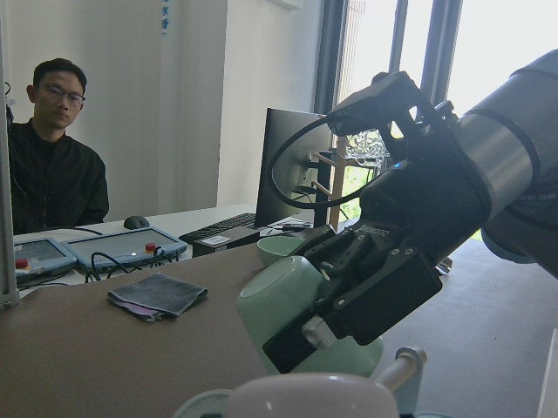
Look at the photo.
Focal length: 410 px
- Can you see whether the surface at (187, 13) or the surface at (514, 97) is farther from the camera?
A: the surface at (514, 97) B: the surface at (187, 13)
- B
